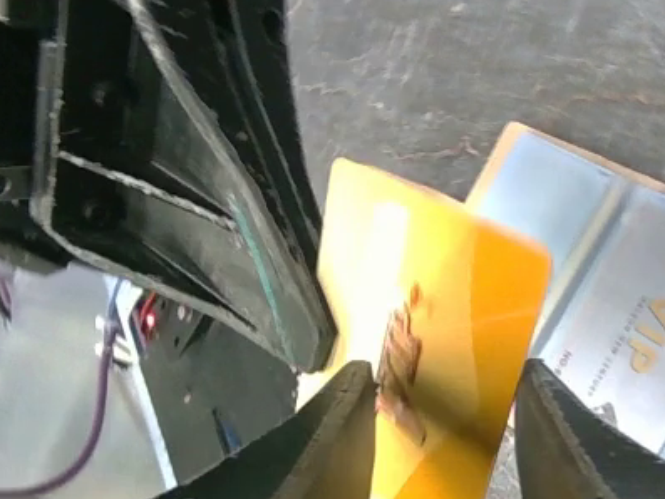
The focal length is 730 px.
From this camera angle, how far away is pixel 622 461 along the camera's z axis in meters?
0.083

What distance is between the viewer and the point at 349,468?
4.30 inches

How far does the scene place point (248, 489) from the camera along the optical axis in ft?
0.267

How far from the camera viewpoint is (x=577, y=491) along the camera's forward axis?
0.076 meters

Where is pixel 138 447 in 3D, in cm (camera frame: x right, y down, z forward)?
(-12.5, 13.1, 49.6)

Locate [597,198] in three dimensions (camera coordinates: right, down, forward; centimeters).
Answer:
(9.7, -1.9, 25.4)

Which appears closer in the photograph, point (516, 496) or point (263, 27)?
point (263, 27)

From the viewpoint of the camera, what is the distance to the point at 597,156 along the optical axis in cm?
26.5

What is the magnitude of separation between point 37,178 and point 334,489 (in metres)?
0.130

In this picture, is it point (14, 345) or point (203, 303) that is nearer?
point (203, 303)

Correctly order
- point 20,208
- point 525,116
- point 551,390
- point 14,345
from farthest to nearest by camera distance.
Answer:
point 14,345 → point 525,116 → point 20,208 → point 551,390

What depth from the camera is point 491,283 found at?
0.424 feet

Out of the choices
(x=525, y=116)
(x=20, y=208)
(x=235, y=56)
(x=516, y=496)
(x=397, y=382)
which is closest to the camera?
(x=397, y=382)

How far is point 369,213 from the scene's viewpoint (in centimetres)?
14.9

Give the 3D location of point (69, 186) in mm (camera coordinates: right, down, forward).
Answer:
(-62, -15, 188)

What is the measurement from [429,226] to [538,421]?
0.151ft

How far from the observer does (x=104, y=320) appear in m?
0.593

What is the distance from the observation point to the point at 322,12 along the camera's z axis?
48.0 centimetres

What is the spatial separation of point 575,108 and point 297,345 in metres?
0.180

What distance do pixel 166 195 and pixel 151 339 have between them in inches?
14.03

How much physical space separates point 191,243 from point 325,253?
3.9 cm

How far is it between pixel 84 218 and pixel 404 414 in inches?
3.81

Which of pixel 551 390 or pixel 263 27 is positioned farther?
pixel 263 27
